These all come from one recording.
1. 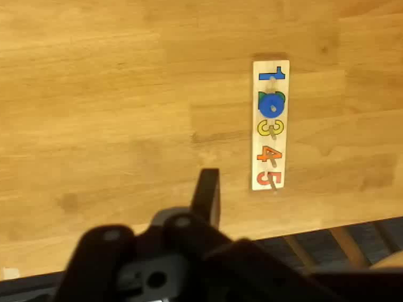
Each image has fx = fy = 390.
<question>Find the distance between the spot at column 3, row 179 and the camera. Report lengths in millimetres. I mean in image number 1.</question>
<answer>620</answer>
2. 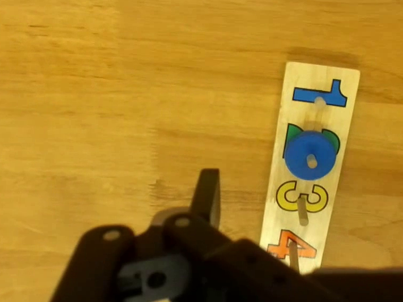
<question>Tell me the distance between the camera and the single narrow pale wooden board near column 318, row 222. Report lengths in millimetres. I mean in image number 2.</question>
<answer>307</answer>
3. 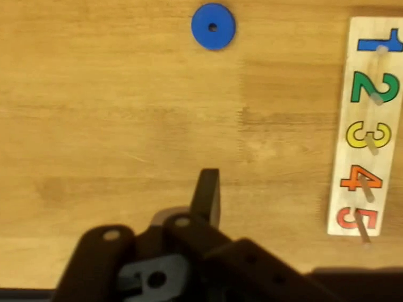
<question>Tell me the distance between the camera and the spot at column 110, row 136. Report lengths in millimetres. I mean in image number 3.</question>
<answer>399</answer>
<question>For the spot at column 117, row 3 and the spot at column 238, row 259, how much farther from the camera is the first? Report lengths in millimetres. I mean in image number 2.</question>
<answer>191</answer>
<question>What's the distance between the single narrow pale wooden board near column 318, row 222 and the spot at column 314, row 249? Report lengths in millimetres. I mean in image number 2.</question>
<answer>26</answer>
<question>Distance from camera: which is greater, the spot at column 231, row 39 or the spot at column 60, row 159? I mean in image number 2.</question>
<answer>spot at column 60, row 159</answer>
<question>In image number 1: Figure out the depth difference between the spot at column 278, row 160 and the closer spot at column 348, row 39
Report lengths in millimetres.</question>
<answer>84</answer>
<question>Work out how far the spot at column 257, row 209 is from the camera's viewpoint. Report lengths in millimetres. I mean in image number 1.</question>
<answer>666</answer>
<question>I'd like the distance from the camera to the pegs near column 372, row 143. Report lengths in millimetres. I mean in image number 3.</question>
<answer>348</answer>
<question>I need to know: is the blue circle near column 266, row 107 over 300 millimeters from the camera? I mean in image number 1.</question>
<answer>Yes</answer>
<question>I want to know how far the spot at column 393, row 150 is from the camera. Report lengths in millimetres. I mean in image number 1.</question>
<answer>627</answer>
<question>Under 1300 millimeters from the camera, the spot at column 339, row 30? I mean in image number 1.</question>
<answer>Yes</answer>
